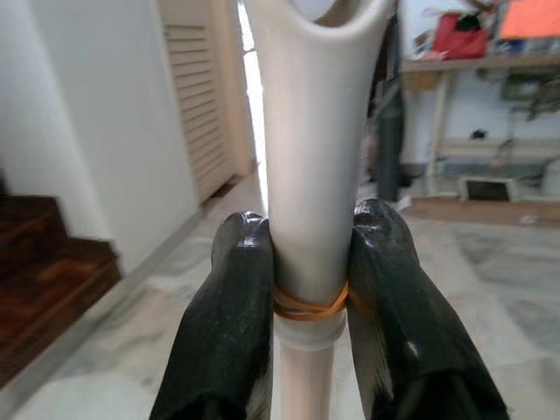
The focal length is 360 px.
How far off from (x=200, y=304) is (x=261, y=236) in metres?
0.023

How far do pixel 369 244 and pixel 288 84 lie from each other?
0.039 metres

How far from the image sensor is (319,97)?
64mm

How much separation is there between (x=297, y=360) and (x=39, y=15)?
1.143m

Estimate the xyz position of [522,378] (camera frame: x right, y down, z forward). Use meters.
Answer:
(0.602, 0.422, 0.883)

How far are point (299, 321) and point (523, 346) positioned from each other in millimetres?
1121

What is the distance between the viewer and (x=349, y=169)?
7.4 centimetres

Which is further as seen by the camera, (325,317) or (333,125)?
(325,317)

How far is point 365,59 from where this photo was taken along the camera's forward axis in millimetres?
63

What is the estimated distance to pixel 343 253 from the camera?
0.275ft

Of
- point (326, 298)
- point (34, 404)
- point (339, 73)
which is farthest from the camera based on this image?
point (34, 404)

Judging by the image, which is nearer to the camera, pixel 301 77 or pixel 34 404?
pixel 301 77

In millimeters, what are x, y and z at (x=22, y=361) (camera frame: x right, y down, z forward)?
(-650, 387, 903)

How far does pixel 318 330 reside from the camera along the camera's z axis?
0.093m

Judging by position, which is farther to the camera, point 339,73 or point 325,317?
point 325,317

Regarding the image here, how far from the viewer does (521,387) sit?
2.846 ft

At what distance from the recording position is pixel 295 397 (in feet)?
0.388

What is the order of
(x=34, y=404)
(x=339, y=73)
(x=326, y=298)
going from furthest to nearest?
(x=34, y=404), (x=326, y=298), (x=339, y=73)

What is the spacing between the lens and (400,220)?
90 millimetres

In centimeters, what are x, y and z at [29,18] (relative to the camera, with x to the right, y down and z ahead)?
(-62.5, -47.3, 89.5)

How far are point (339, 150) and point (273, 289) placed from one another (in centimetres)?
3.2

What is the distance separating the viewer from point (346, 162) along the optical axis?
0.072m
